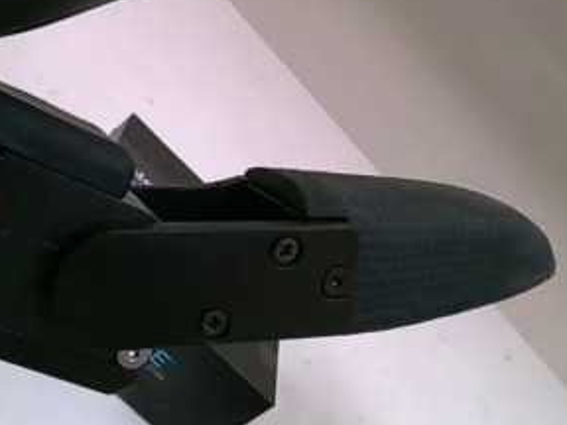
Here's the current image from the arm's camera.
[INFO] Euclidean the surface at (256, 355)–the surface at (514, 408): 289 millimetres.
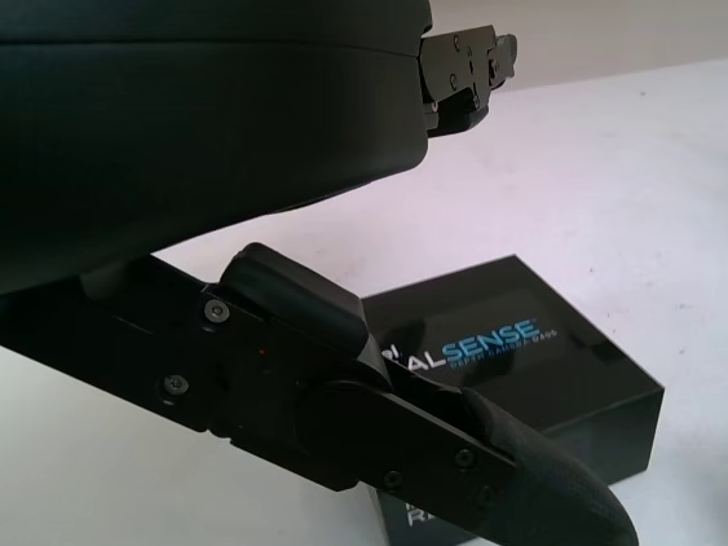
[INFO] Euclidean the surface at (470, 359)–the surface at (14, 507): 167 millimetres.
